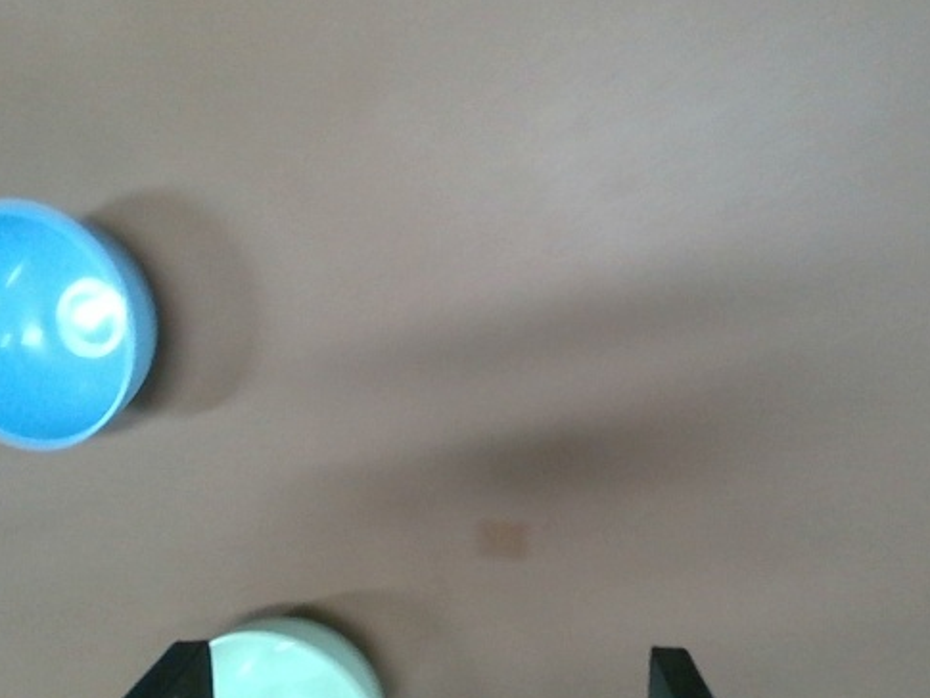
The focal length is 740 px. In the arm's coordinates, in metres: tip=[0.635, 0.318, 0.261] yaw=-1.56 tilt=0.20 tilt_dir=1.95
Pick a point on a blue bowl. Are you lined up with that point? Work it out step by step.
Blue bowl: pixel (35, 319)
Spot straight below the gripper: (550, 409)
Offset right in the picture ~ -0.305 m
Offset up in the picture ~ 0.052 m
Picture right, in the arm's axes = (cos(yaw), sin(yaw)) = (cos(-1.56), sin(-1.56)) = (0.011, -1.000)
Picture up, in the arm's axes = (-sin(yaw), cos(yaw)) = (1.000, 0.011)
Move = offset right * picture right + offset up * picture up = -0.305 * (0.011, -1.000) + 0.052 * (1.000, 0.011) = (0.049, 0.306) m
New position = tip + move = (0.635, 0.318) + (0.049, 0.306) = (0.684, 0.624) m
Length of the move = sqrt(0.049**2 + 0.306**2) = 0.310 m
Lined up (within 0.02 m)? 0.310 >= 0.02, so no
